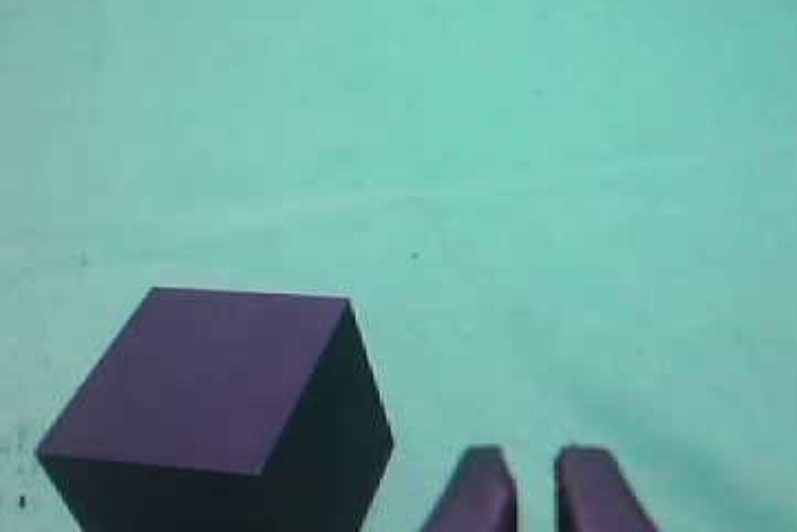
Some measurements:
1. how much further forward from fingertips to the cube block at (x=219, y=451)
88 millimetres
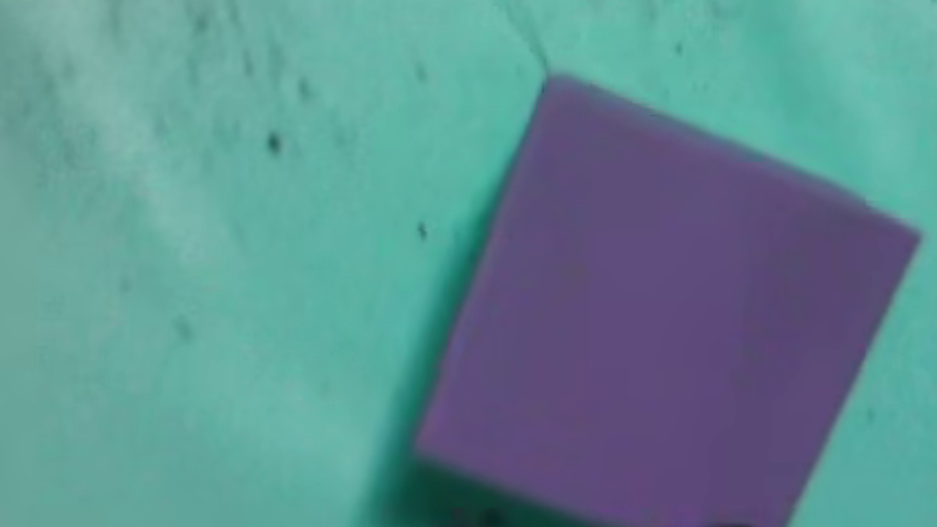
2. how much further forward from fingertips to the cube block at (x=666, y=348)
35 millimetres
